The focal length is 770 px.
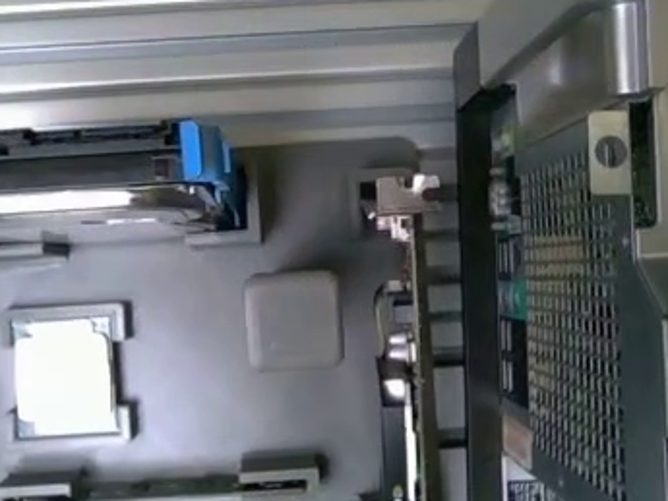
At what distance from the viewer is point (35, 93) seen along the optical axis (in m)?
0.365

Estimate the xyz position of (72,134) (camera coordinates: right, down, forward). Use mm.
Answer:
(-75, -33, 212)

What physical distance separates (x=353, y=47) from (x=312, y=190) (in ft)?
0.248

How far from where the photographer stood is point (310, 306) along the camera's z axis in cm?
22.5

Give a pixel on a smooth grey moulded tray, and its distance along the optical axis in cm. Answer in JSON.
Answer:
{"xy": [148, 275], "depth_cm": 35.7}

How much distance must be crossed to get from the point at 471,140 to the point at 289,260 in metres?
0.102

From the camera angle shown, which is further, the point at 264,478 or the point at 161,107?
the point at 161,107

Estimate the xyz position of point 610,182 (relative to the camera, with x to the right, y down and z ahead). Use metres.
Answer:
(0.078, -0.019, 0.222)

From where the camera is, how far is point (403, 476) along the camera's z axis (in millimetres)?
289

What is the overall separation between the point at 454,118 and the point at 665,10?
169 mm

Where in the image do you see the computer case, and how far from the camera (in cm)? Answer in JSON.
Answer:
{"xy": [574, 291], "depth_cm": 27.0}

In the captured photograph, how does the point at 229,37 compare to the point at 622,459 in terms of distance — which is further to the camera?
the point at 229,37

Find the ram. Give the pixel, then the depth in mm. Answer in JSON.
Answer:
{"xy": [159, 482], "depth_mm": 354}

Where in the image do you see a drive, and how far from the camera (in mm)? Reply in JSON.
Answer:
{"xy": [49, 184], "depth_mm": 210}

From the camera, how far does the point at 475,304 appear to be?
14.26 inches

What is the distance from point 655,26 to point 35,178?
176 mm

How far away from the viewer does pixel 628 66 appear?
0.711 feet

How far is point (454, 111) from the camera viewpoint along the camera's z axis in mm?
378

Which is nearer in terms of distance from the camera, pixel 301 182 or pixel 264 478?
pixel 264 478

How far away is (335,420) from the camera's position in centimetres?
36.2

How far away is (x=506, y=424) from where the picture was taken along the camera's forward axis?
35.1cm
